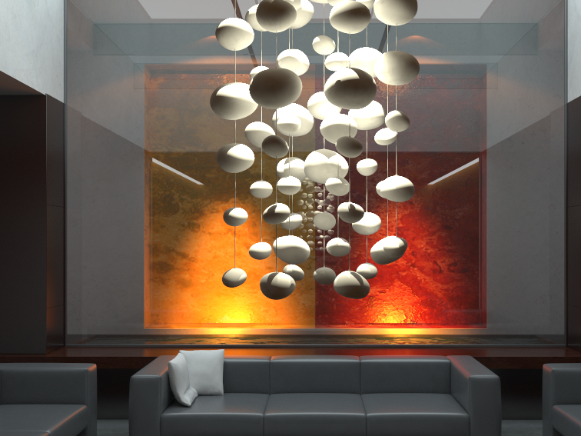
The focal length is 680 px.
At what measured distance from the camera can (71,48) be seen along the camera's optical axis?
6.92m

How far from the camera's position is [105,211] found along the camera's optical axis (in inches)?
270

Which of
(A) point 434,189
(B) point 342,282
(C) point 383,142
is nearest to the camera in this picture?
(B) point 342,282

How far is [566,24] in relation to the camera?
674 centimetres

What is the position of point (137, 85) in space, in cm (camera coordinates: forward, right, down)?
(688, -151, -131)

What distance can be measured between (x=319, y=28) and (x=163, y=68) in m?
1.60

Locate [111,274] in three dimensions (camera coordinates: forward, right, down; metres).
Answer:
(6.82, -1.78, 0.56)

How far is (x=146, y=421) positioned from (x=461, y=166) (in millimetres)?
3830

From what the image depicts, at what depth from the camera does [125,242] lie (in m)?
6.83

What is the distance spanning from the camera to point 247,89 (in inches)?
84.4

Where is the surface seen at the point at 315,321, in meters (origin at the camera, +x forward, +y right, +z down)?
(6.73, 0.25, 1.02)

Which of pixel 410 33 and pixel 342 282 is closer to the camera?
pixel 342 282

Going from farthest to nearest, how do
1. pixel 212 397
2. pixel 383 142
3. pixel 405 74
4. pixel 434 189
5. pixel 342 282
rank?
pixel 434 189, pixel 212 397, pixel 383 142, pixel 405 74, pixel 342 282

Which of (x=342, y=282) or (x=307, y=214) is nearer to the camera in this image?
(x=342, y=282)

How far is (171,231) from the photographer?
6.82 metres

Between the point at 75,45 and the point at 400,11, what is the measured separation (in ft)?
18.1

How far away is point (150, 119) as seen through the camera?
6863 mm

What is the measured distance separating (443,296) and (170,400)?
9.50 ft

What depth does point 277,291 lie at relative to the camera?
1.94m

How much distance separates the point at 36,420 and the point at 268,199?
118 inches

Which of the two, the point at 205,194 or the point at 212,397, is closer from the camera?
the point at 212,397

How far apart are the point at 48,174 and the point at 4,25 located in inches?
56.0

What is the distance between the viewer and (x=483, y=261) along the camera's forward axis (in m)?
6.69
